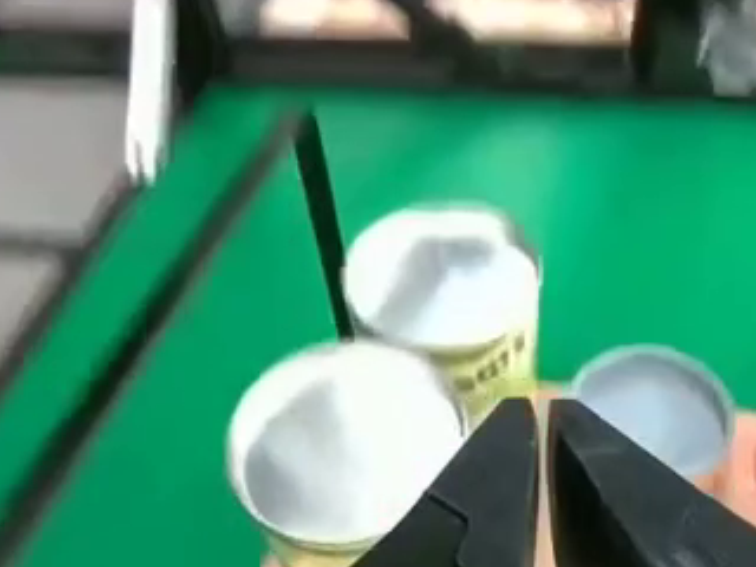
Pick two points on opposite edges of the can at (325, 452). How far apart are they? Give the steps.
True size ≈ 6.7 cm
Edges: (254, 518), (426, 360)
Size in the image = √((426 - 254)² + (518 - 360)²) = 234 px
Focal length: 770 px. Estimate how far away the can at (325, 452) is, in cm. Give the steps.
Depth = focal length · true size / size in the image = 770 · 6.7 / 234 = 22.0 cm
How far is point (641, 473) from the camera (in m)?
0.080
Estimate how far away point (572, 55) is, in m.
0.604
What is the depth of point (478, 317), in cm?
25.1
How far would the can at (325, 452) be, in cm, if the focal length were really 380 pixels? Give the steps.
Depth = focal length · true size / size in the image = 380 · 6.7 / 234 = 10.9 cm
